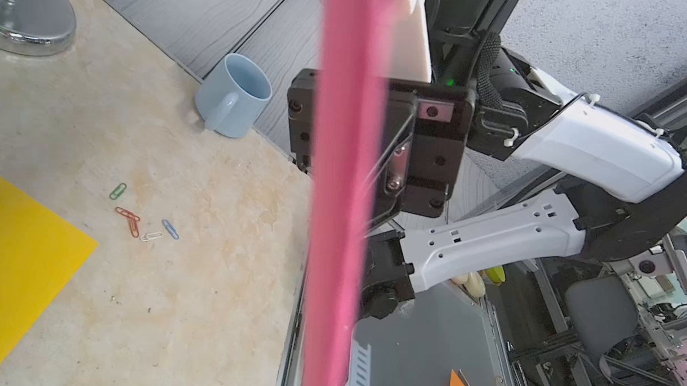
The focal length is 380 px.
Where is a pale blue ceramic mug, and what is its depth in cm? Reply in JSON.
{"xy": [235, 92], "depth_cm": 55.0}
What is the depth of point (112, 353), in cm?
34.2
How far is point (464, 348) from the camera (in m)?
0.77
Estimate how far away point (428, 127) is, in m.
0.20
